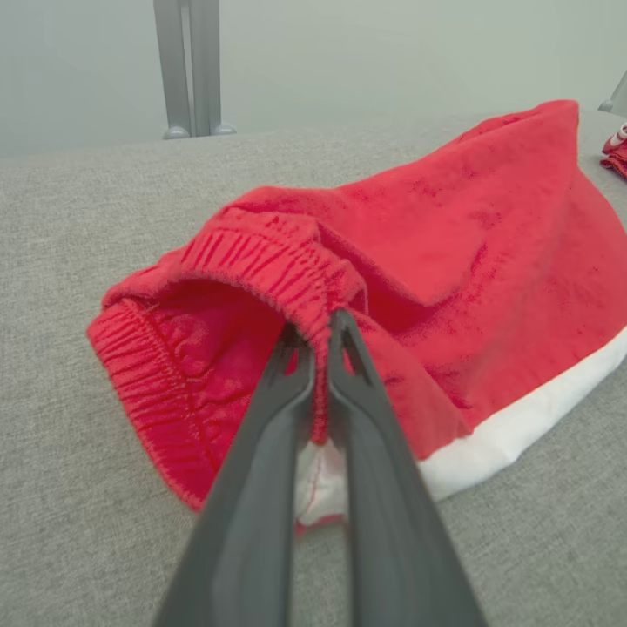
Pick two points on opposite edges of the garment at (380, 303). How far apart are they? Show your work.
Physical size: about 12.5 cm
Endpoints: (319, 189), (477, 482)
Size in pixels = sqrt((477 - 319)^2 + (482 - 189)^2) = 333 px
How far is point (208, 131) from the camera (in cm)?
63.8
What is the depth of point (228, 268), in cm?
9.7
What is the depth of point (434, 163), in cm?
18.8
